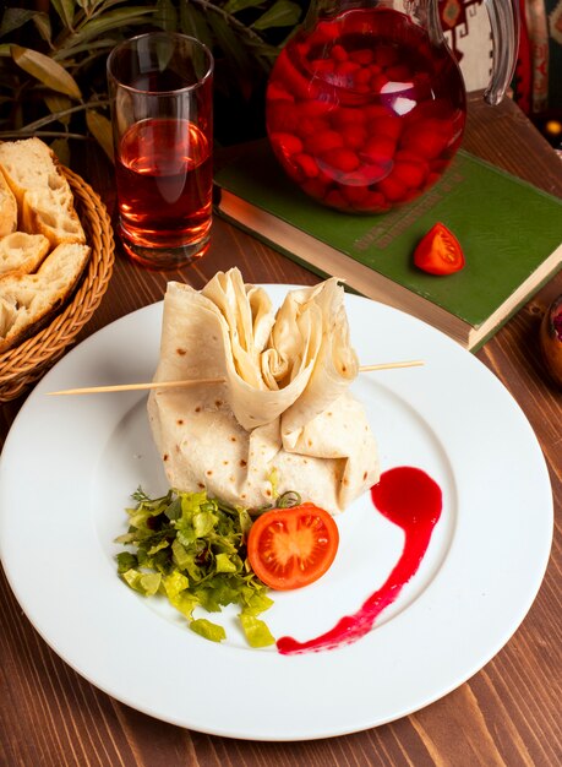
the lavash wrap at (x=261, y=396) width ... 0.114 meters
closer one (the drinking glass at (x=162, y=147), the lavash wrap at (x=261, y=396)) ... the lavash wrap
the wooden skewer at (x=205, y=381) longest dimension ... 0.201 meters
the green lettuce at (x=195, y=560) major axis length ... 0.100 meters
